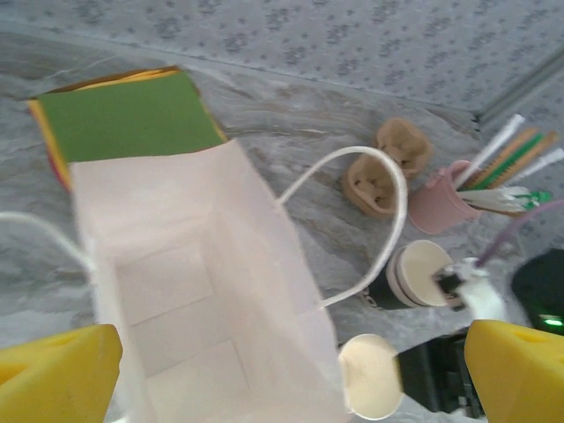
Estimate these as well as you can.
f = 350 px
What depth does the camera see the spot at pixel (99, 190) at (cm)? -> Roughly 22.7 centimetres.
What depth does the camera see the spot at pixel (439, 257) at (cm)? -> Roughly 46.5 centimetres.
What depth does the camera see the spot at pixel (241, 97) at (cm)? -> Roughly 62.0 centimetres.
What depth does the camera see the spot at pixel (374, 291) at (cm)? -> Roughly 50.3 centimetres.
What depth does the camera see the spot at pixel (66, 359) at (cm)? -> Roughly 7.2 centimetres.
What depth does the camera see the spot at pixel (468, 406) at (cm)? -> Roughly 28.1 centimetres.
